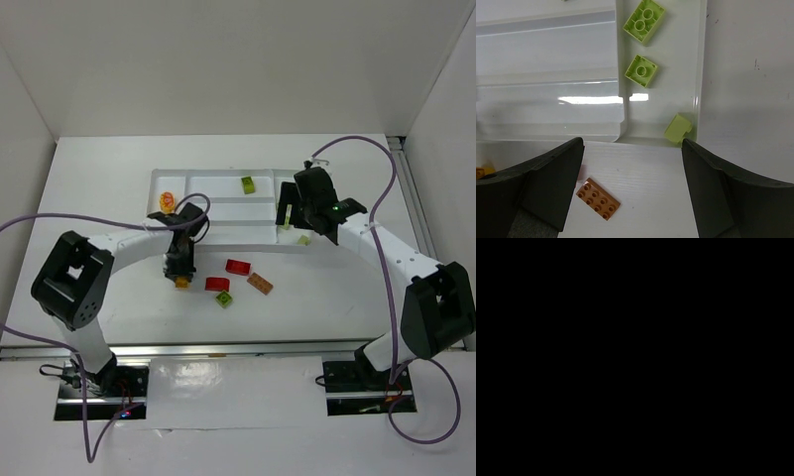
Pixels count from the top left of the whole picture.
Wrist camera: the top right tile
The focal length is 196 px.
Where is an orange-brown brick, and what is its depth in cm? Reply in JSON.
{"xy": [599, 198], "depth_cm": 29.2}
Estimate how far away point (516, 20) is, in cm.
28.7
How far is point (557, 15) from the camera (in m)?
0.275
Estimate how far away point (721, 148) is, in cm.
25.9
